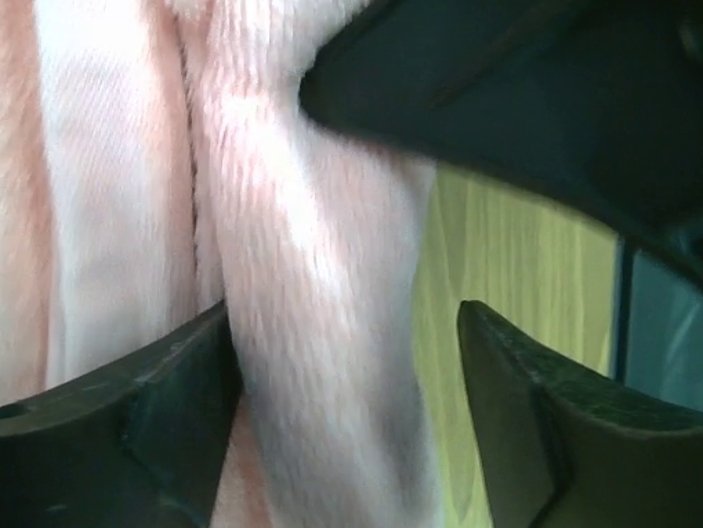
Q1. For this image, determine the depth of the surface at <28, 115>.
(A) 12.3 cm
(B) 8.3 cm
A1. (A) 12.3 cm

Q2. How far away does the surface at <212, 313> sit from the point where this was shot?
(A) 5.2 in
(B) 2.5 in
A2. (A) 5.2 in

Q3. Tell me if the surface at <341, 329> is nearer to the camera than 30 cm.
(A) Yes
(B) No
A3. (A) Yes

